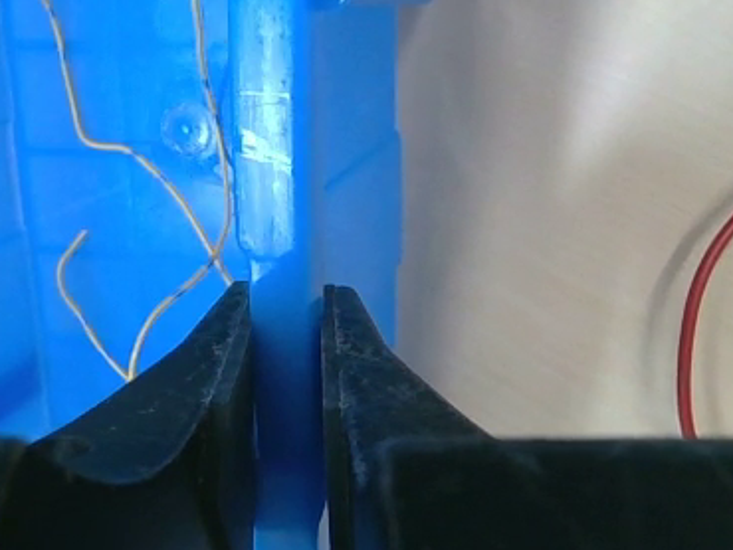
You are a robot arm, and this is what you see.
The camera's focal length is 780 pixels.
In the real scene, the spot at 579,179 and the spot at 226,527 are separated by 15.5 cm, point to point.
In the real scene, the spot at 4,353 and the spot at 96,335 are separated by 2.8 cm, point to point.
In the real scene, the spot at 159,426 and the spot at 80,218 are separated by 17.1 cm, point to point.
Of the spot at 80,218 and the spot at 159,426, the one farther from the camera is the spot at 80,218.
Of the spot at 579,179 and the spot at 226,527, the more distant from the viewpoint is the spot at 579,179.
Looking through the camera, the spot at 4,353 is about 23.8 cm away.
